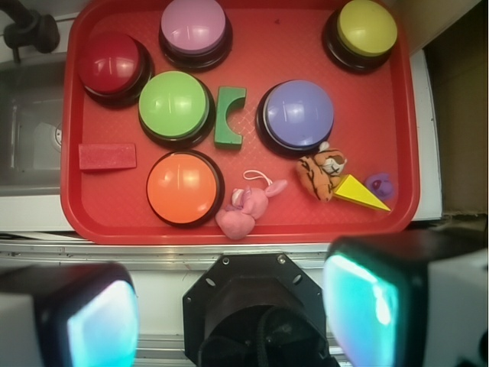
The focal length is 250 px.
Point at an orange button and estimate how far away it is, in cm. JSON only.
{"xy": [182, 187], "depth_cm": 25.7}
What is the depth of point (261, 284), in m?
0.241
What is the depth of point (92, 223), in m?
0.281
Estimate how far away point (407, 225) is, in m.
0.284
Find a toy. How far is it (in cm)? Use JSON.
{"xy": [243, 210], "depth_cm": 24.9}
